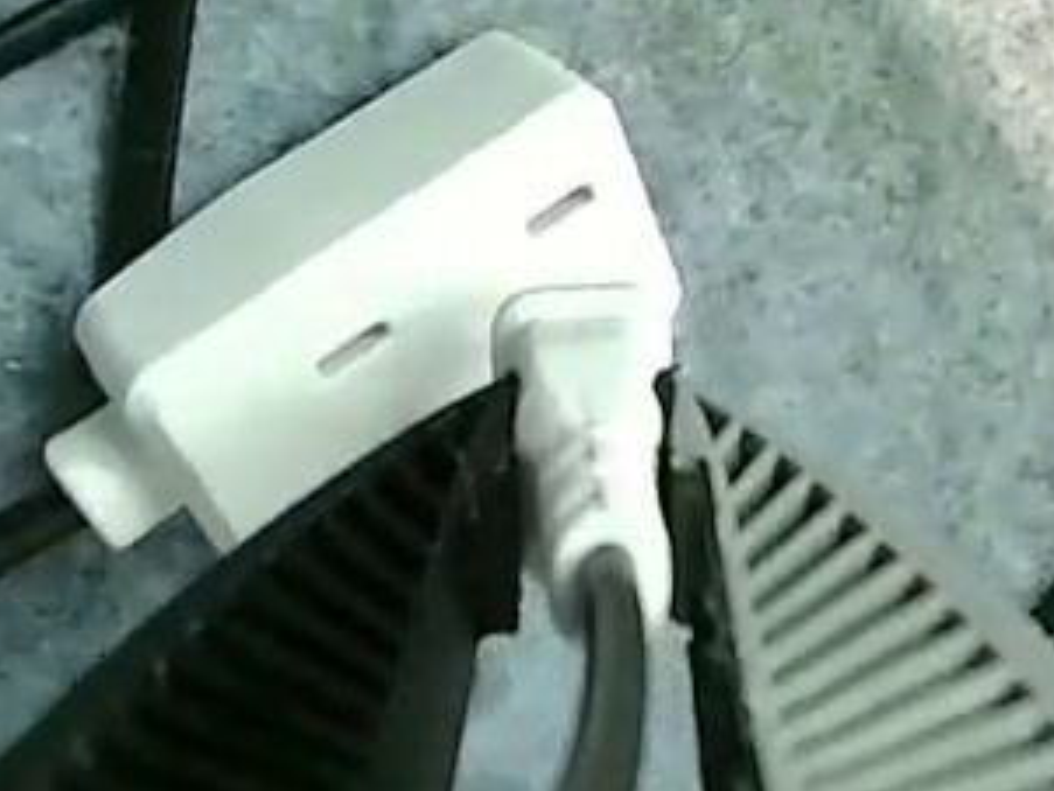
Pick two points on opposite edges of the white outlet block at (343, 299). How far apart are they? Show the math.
Actual size: about 5.9 cm
Edge pixels: (47, 465), (624, 142)
Size in the image = sqrt((624 - 47)^2 + (465 - 142)^2) = 661 px
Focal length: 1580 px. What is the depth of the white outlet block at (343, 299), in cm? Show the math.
Depth = focal length * actual size / size in the image = 1580 * 5.9 / 661 = 14.1 cm
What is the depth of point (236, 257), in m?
0.140
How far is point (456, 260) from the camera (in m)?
0.142
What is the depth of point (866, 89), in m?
0.180
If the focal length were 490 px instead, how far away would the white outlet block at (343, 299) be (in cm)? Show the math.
Depth = focal length * actual size / size in the image = 490 * 5.9 / 661 = 4.4 cm
